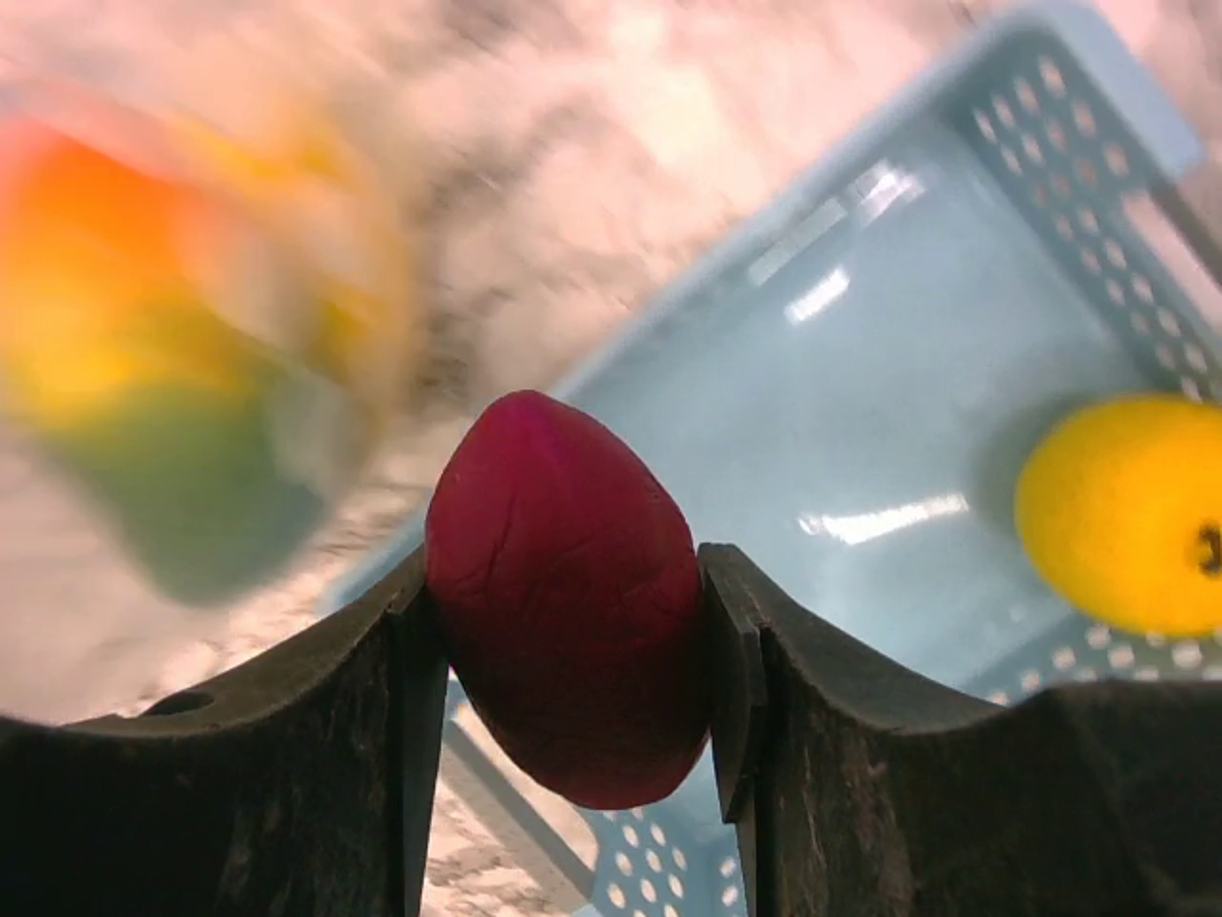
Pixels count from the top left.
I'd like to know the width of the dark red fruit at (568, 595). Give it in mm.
~41 mm
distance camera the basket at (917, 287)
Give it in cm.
~28.8 cm
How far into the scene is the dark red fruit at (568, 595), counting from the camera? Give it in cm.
~11.0 cm
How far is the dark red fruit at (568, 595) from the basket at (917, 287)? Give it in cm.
~23.3 cm
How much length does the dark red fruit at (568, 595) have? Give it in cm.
~6.9 cm
